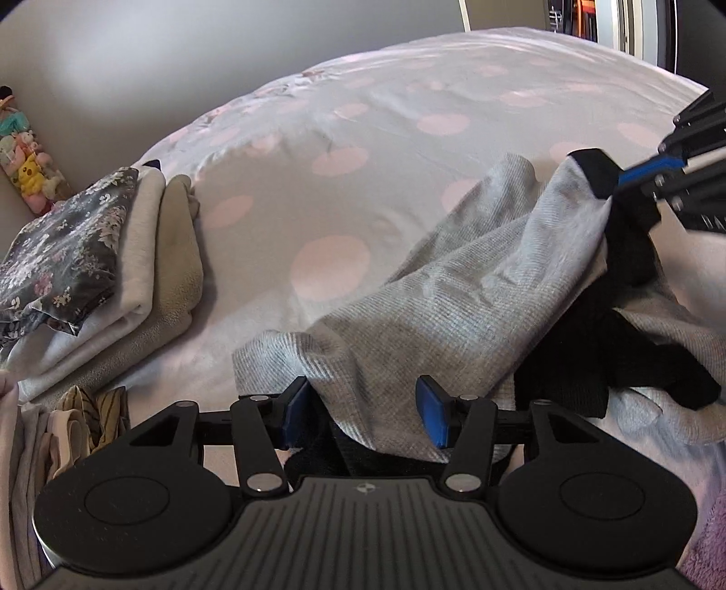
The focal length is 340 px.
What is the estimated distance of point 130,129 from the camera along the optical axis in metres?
1.299

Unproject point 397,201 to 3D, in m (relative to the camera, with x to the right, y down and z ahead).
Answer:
(0.033, -0.099, 0.318)

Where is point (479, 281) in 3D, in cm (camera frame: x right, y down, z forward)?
(6.6, -1.3, 18.3)

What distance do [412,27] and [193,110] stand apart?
1263 millimetres

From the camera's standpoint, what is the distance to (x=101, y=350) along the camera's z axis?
0.233 metres

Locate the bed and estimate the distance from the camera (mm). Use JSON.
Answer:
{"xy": [363, 136], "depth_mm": 425}

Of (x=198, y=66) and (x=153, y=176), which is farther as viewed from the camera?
(x=198, y=66)

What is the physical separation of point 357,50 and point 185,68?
904 millimetres

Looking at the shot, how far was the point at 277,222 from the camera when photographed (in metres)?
0.346

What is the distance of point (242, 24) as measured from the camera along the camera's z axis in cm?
116.3

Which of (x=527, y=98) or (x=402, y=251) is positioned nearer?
(x=402, y=251)

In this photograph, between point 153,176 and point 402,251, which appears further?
point 153,176

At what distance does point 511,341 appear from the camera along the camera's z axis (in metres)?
0.149

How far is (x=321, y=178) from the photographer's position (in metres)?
0.379

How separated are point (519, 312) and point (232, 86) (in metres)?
1.815

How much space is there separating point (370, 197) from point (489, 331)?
0.222m

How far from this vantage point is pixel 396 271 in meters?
0.260

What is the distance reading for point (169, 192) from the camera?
1.220ft
